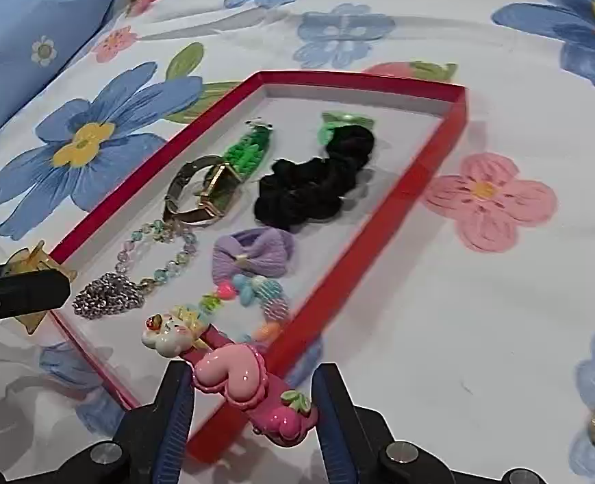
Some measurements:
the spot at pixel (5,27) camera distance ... 50.3 centimetres.
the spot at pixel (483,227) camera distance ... 22.4 centimetres.
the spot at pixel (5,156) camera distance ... 46.7 centimetres.
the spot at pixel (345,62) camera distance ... 38.7 centimetres.
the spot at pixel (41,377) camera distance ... 20.5 centimetres.
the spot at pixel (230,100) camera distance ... 37.9 centimetres.
